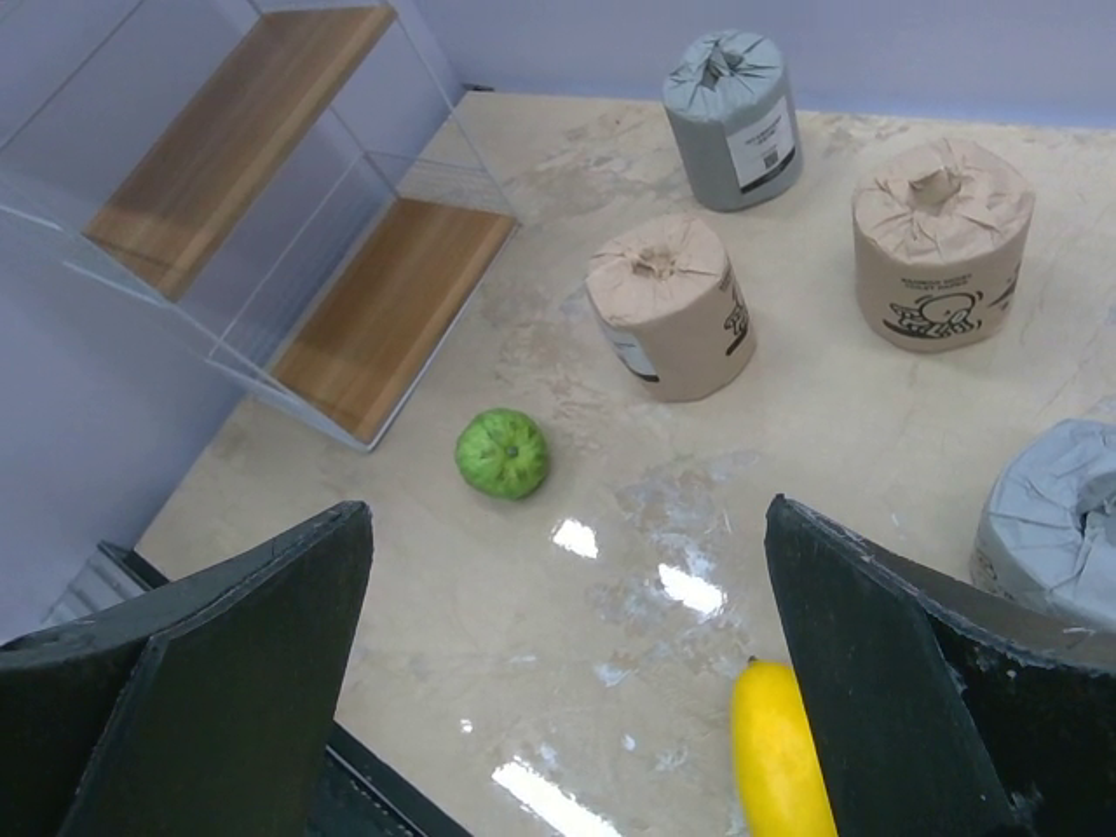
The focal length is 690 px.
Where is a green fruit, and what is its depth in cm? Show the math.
Location: (503, 450)
Opposite edges: (455, 454), (548, 454)
Size in the image = 548 − 455 = 93 px
Real size ≈ 7.3 cm
Distance from the camera = focal length × real size / size in the image = 690 × 7.3 / 93 = 54.2 cm
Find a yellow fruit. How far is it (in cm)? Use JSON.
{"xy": [780, 752], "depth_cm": 37.9}
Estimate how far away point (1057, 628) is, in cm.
7.8
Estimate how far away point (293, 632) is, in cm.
10.8
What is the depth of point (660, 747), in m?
0.455
